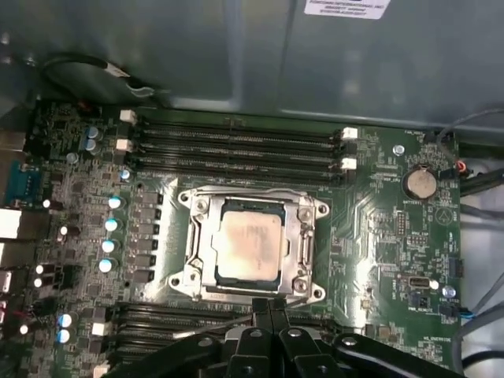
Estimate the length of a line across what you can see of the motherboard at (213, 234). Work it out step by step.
Physical span: about 28.6 cm
Opposite edges: (39, 240), (459, 227)
Span in the image = sqrt((459 - 39)^2 + (240 - 227)^2) = 420 px
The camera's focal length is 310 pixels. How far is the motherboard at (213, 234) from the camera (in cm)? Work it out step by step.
Distance = focal length * physical span / span in the image = 310 * 28.6 / 420 = 21.1 cm
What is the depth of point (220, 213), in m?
0.207
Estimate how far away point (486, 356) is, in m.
0.205
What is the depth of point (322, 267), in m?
0.208
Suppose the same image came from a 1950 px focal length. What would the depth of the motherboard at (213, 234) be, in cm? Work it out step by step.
Distance = focal length * physical span / span in the image = 1950 * 28.6 / 420 = 132.8 cm
